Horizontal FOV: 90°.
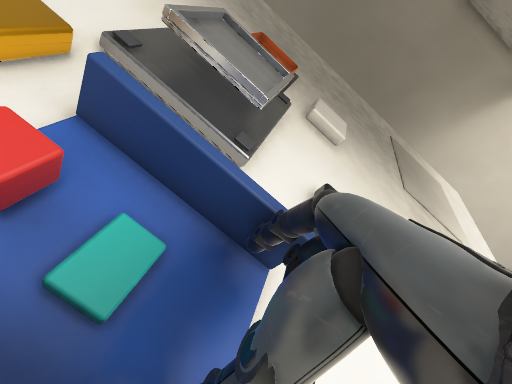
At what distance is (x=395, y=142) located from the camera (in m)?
1.00

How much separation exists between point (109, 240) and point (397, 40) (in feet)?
4.58

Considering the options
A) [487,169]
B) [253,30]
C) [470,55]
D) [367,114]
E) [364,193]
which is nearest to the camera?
[364,193]

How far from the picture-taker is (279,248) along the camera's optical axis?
0.22 m

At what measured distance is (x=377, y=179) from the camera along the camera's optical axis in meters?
0.63

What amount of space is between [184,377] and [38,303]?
3.63 inches

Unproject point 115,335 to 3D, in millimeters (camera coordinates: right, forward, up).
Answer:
(-81, 148, -83)

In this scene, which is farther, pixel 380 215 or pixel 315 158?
pixel 315 158

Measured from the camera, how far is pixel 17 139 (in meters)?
0.14

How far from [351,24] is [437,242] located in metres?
1.38

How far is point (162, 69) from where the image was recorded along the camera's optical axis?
0.31m

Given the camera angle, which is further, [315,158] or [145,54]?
[315,158]

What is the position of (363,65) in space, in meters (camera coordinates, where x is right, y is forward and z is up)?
(0.514, 1.225, 0.604)

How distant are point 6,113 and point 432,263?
0.20 metres

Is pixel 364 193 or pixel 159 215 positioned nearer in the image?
pixel 159 215

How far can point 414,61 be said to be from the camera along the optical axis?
115.5 cm

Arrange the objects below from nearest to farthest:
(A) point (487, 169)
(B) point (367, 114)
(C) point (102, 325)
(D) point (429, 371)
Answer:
(D) point (429, 371) < (C) point (102, 325) < (B) point (367, 114) < (A) point (487, 169)

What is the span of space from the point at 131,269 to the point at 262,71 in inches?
13.46

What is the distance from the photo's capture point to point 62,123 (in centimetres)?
20.4

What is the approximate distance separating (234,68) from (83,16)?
19.5 cm

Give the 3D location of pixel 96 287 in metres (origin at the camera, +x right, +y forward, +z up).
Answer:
(-0.090, 0.145, -0.054)

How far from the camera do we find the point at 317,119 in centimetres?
55.9

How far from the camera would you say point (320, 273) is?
83mm
